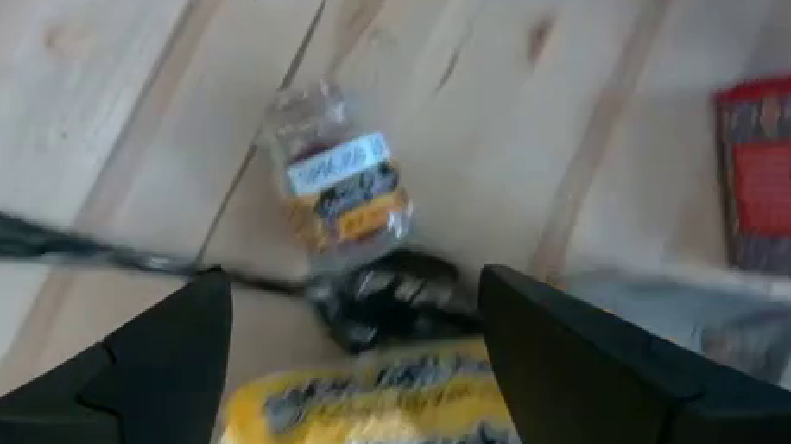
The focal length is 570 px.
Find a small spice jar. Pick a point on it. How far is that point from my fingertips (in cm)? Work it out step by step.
Where the fingertips would meet: pixel (369, 299), depth: about 10.9 cm
Small spice jar: pixel (339, 180), depth: about 17.2 cm
Forward = object depth - fingertip depth = 17.2 - 10.9 = 6.3 cm
Right of the fingertips: about -0.3 cm
Down from the fingertips: about -2.5 cm
Straight-line distance = sqrt(forward^2 + right^2 + down^2) = sqrt(6.3^2 + (-0.3)^2 + (-2.5)^2) = 6.8 cm
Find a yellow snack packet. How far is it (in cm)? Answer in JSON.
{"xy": [377, 437], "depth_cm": 16.0}
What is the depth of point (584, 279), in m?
0.23
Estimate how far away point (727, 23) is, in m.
0.24
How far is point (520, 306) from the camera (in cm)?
8.9
